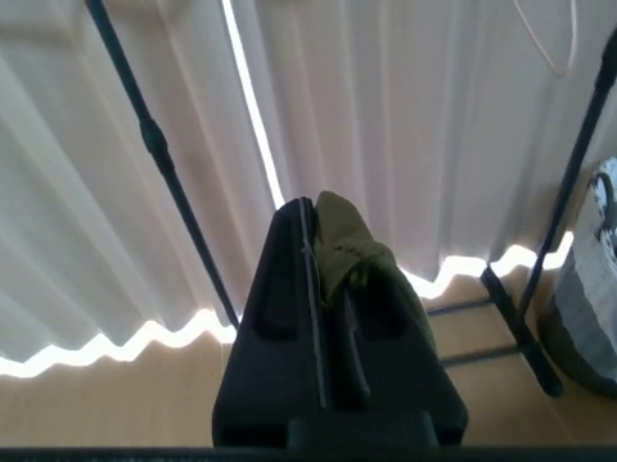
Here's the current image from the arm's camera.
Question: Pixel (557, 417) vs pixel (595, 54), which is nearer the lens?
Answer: pixel (595, 54)

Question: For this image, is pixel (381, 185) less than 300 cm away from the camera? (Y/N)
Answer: Y

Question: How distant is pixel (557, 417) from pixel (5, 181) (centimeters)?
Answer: 139.9

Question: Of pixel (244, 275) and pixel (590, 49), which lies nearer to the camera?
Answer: pixel (590, 49)

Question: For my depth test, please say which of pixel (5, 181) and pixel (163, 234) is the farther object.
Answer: pixel (163, 234)

